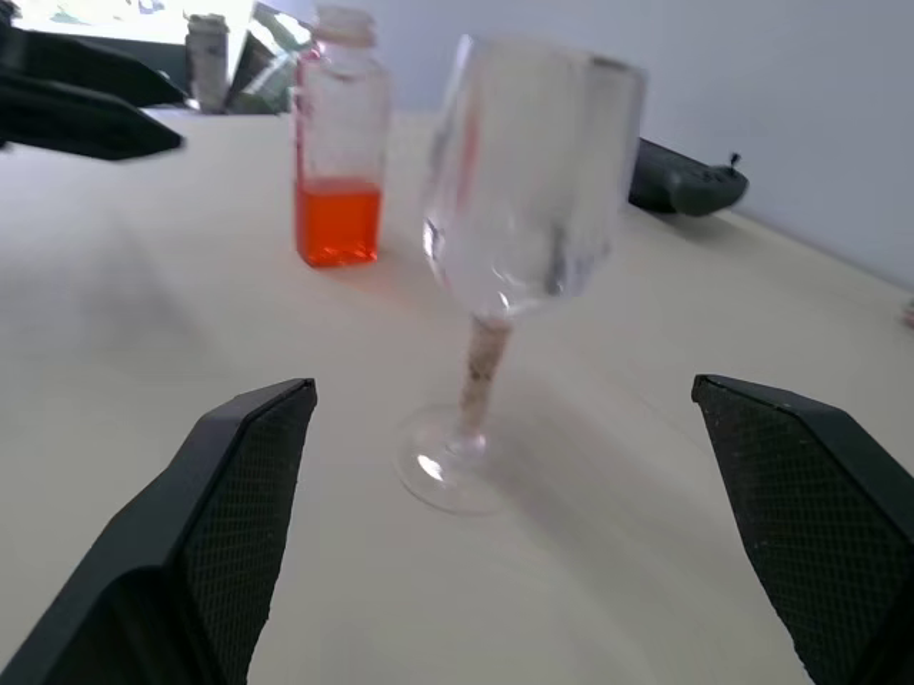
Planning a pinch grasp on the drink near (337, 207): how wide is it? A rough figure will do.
about 5 cm
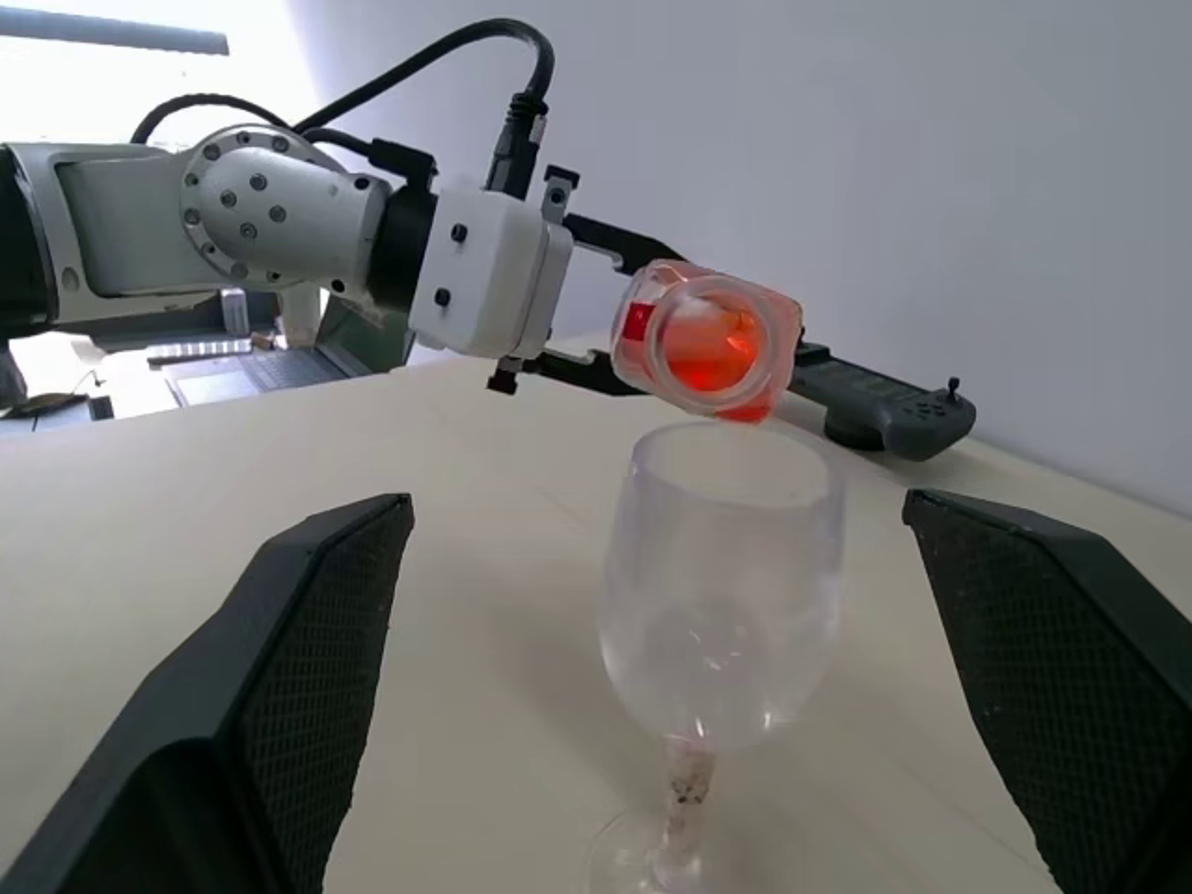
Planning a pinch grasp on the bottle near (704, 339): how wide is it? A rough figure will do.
about 6 cm
